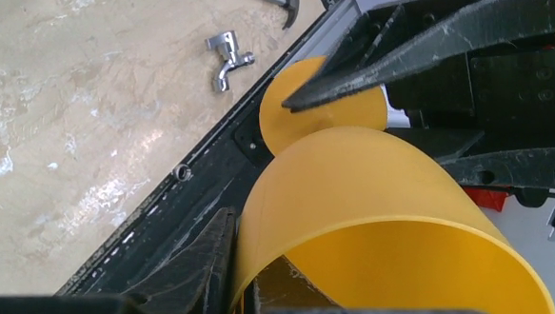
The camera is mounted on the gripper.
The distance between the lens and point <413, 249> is 0.141m.
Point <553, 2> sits 0.153m from the camera.
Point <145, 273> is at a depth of 0.529m.
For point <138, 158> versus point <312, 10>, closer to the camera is point <138, 158>.
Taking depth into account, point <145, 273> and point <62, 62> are 0.280m apart.
